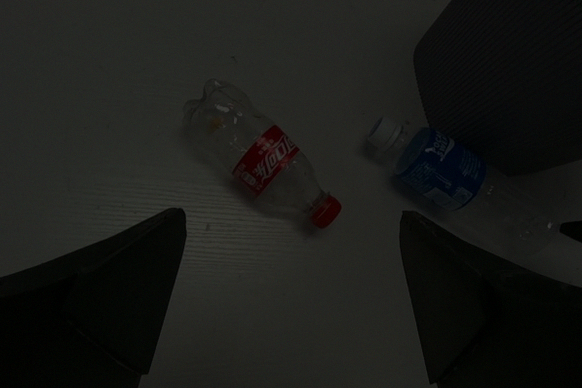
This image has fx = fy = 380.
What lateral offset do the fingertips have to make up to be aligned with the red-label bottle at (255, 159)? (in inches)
left 1.4

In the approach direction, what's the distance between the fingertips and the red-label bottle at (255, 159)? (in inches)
4.9

